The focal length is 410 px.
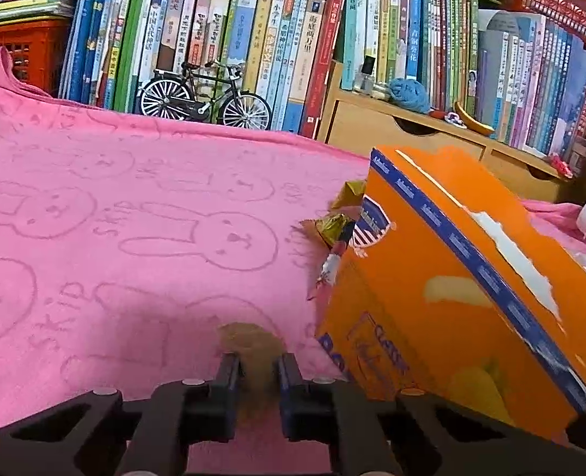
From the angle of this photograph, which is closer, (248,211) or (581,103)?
(248,211)

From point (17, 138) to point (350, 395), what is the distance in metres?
0.445

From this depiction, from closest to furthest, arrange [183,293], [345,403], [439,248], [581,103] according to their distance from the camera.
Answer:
1. [345,403]
2. [439,248]
3. [183,293]
4. [581,103]

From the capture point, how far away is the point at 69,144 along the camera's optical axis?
1.234 feet

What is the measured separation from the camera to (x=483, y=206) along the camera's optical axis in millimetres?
161

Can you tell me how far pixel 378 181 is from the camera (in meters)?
0.181

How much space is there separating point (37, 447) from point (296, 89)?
54.4 cm

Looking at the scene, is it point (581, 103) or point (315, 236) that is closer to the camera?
point (315, 236)

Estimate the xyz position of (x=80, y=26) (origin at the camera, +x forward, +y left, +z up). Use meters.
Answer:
(0.433, 0.273, 0.288)

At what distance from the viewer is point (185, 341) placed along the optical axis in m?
0.191

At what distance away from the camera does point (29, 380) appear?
0.142 m

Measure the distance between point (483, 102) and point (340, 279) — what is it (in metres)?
0.523

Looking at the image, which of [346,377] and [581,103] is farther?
[581,103]

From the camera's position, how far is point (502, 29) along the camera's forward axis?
0.508m

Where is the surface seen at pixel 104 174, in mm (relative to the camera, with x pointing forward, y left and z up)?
(330, 165, 59)

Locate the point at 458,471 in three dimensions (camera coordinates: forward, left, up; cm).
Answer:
(5.7, -2.9, -3.9)

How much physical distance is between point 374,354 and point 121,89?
0.488m

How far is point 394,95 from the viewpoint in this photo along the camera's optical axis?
1.808 feet

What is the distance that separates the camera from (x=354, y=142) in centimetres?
55.2

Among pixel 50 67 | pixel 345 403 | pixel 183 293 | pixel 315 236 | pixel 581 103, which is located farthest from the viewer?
pixel 581 103

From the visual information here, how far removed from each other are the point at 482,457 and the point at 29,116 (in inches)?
21.28

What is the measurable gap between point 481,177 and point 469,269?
0.059 meters

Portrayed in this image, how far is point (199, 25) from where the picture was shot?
49.3 cm
